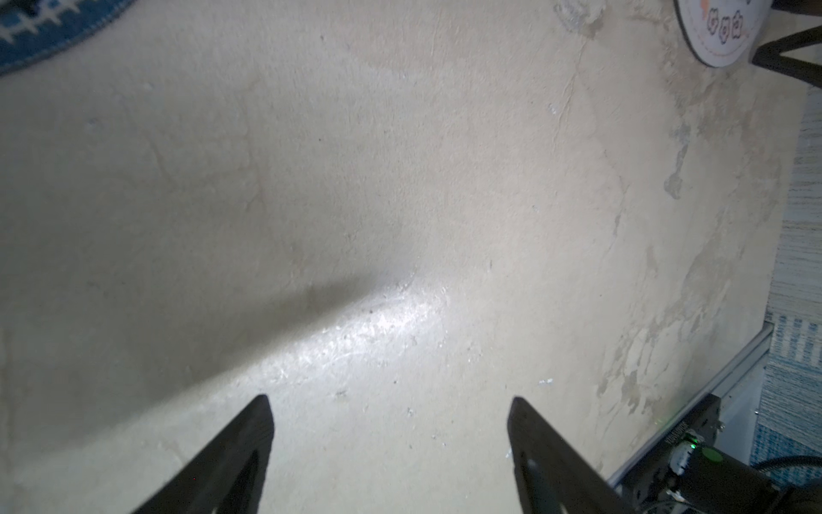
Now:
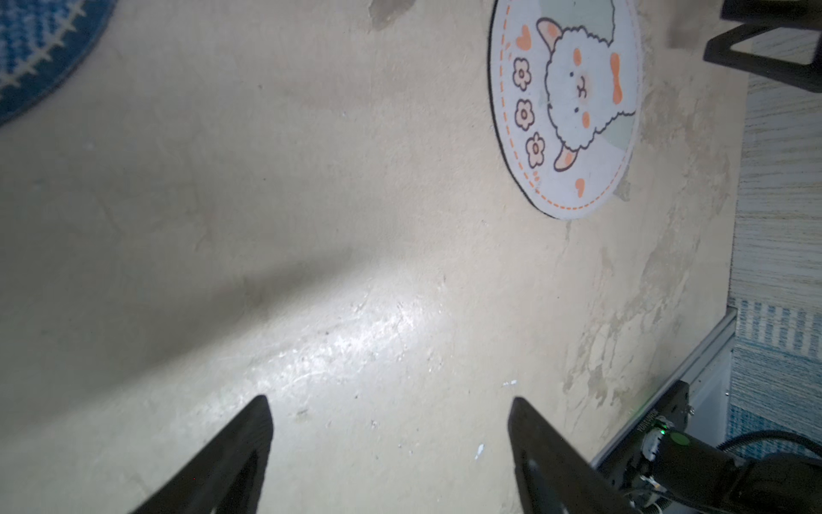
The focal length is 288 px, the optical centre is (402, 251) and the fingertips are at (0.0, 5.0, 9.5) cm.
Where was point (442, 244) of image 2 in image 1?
[491, 227]
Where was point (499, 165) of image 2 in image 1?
[554, 147]
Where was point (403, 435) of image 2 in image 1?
[438, 426]
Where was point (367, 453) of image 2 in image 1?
[401, 442]
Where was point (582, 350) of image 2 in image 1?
[619, 353]
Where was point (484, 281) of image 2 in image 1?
[530, 271]
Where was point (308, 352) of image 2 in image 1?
[350, 330]
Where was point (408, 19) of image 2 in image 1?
out of view
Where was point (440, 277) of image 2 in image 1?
[487, 262]
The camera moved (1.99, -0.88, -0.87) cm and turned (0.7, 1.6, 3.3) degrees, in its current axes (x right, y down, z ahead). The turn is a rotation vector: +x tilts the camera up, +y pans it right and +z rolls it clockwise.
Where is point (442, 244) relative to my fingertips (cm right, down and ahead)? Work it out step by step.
In image 1: (491, 227)
Lens distortion: small
Corrected for the turn = (491, 227) rotated by (-0.7, -1.6, -3.3) degrees = (481, 226)
Shift in x = 481 − 442 = 39 px
Pixels from centre = 481 − 402 = 79 px
Depth = (focal length × move right − pixels from centre × move ahead) ÷ shift = (288 × 1.99 − 79 × (-0.87)) ÷ 39 = (573.12 − (-68.73)) ÷ 39 = 641.85 ÷ 39 = 16.5 cm
Right of the camera = (x − centre x) × depth ÷ focal length = (442 − 402) × 16.5 ÷ 288 = 2.3 cm
Down from the camera = (y − centre y) × depth ÷ focal length = (244 − 251) × 16.5 ÷ 288 = -0.4 cm
From the fingertips = (right, down, depth) − fingertips = (2.3, -0.4, 16.5) − (0.0, 5.0, 9.5) = (2.3, -5.4, 7.0) cm
Between the fingers? no
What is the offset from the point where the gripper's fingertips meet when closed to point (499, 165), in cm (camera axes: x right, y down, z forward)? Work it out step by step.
In image 1: (554, 147)
Lens distortion: small
Corrected for the turn = (554, 147) rotated by (-0.7, -1.6, -3.3) degrees = (537, 144)
Shift in x = 537 − 499 = 38 px
Pixels from centre = 537 − 402 = 135 px
Depth = (focal length × move right − pixels from centre × move ahead) ÷ shift = (288 × 1.99 − 135 × (-0.87)) ÷ 38 = (573.12 − (-117.45)) ÷ 38 = 690.57 ÷ 38 = 18.2 cm
Right of the camera ≈ 6.1 cm
Down from the camera ≈ -5.1 cm
From the fingertips = (right, down, depth) − fingertips = (6.1, -5.1, 18.2) − (0.0, 5.0, 9.5) = (6.1, -10.1, 8.7) cm
Between the fingers? no
